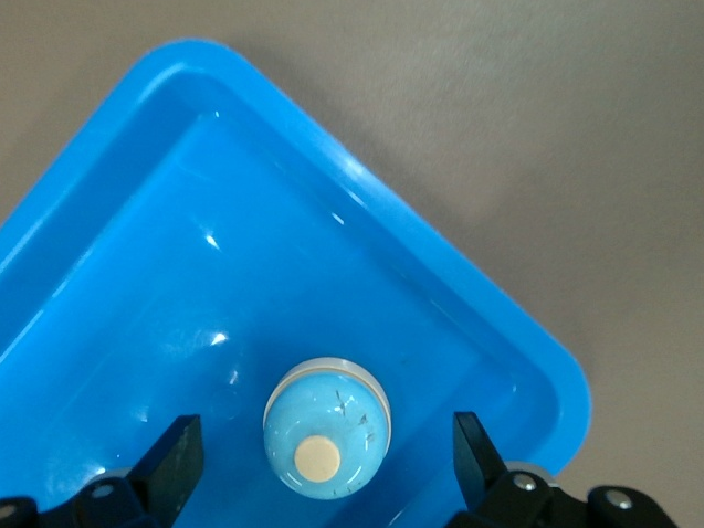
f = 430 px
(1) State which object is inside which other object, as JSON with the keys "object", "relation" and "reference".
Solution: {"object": "light blue domed object", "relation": "in", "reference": "blue tray"}
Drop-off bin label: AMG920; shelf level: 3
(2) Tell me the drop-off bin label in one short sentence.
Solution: The drop-off bin label is AMG920.
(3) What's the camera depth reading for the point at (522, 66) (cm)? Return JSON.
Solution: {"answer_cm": 21.4}
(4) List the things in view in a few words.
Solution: blue tray, light blue domed object, black gripper fingers, beige surface
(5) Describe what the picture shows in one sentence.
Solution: A light blue domed object with a cream-coloured button on top sits in a glossy blue tray on a beige surface, with two black gripper fingers at the bottom of the view.
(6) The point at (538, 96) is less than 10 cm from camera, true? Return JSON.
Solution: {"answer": false}
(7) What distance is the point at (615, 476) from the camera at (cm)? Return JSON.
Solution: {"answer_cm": 22.4}
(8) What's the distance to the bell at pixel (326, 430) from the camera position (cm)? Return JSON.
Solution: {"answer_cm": 19.0}
